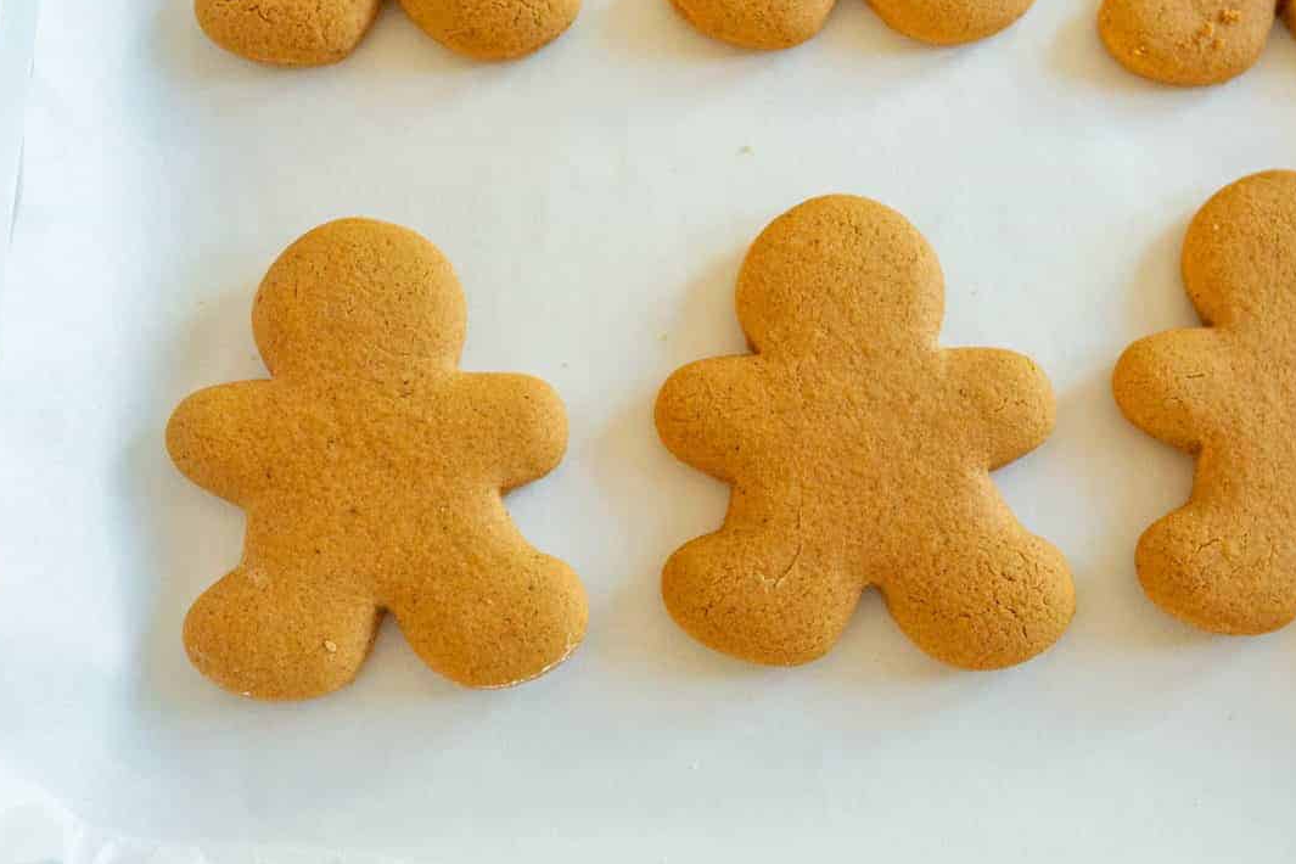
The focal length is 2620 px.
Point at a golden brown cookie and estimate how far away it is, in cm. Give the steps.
Pixel: (372, 483)
Opposite edges: (335, 220), (421, 658)
Span in the image = sqrt((421 - 335)^2 + (658 - 220)^2) = 446 px
Physical span ≈ 7.7 cm
Depth = focal length * physical span / span in the image = 2620 * 7.7 / 446 = 45.2 cm
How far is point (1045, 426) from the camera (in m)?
0.456
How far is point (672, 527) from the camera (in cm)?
45.9
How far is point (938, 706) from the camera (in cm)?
44.9
